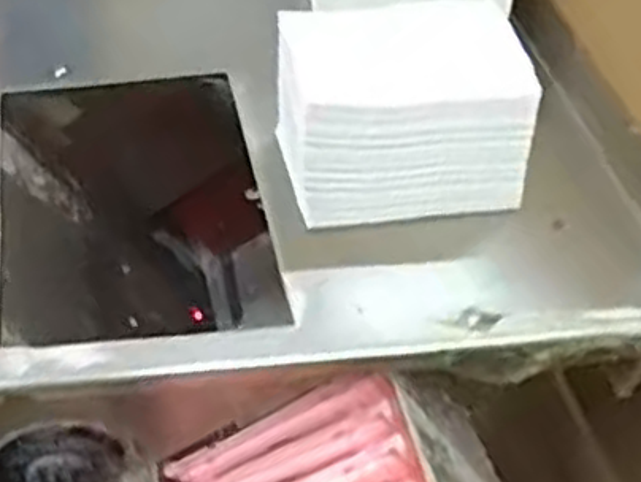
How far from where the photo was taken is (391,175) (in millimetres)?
450

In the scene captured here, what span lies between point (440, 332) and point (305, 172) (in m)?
0.089

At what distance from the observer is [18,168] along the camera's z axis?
51.9cm

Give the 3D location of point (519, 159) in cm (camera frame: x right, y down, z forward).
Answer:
(8.6, -3.7, 45.4)

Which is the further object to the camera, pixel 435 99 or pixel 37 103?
pixel 37 103

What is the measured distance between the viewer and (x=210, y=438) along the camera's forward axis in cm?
48.0

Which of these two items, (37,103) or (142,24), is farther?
(142,24)

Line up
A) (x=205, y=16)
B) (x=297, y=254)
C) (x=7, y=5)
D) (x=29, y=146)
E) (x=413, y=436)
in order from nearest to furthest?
1. (x=413, y=436)
2. (x=297, y=254)
3. (x=29, y=146)
4. (x=7, y=5)
5. (x=205, y=16)

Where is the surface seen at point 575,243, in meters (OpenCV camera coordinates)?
(0.118, 0.000, 0.491)

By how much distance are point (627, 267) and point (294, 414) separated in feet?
0.556

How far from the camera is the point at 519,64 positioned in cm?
44.1

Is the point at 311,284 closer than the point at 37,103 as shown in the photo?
Yes

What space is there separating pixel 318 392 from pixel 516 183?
130mm

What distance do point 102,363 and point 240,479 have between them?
3.94 inches

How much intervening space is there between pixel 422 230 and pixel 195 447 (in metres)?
0.150

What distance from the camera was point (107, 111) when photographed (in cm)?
53.9

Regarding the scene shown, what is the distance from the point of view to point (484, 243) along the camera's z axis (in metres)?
0.477

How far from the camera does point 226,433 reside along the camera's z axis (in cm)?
47.9

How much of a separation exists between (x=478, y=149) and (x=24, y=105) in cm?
24.4

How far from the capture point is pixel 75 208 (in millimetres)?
540

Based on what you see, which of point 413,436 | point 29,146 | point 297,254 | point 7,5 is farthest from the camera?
point 7,5

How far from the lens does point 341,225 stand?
0.466 meters

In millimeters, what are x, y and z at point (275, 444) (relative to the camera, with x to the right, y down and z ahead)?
(-21, 93, 461)
